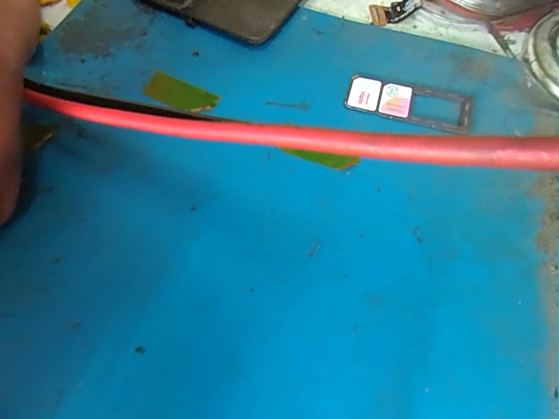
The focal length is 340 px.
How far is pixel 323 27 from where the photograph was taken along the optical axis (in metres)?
0.118

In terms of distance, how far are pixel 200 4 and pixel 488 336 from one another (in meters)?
0.133

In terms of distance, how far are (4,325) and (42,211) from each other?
2.8 cm

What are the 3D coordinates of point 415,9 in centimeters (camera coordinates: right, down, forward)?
(4.8, -7.1, 11.8)

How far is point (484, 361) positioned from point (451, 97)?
0.075 metres

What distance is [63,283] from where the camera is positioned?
0.080m

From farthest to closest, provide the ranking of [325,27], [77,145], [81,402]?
[325,27], [77,145], [81,402]

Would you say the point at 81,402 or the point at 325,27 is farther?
the point at 325,27

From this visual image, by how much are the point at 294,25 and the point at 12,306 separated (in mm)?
117

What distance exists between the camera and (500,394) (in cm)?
7.2

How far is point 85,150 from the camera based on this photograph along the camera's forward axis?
0.095 m

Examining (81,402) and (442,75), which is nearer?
(81,402)

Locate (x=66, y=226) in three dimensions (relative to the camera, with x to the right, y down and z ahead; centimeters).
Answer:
(-5.5, 0.4, 8.7)

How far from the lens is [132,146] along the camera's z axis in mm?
95

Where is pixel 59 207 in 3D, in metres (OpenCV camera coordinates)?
(-0.058, -0.001, 0.089)

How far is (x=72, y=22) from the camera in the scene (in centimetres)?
11.5

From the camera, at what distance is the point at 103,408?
0.070m

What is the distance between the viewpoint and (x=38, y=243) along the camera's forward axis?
0.084 m

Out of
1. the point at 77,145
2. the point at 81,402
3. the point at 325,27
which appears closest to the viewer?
the point at 81,402

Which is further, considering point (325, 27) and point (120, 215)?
point (325, 27)

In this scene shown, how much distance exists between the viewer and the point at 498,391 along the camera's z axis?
0.072 m

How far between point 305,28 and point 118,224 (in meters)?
0.090

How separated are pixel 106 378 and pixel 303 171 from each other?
69 mm
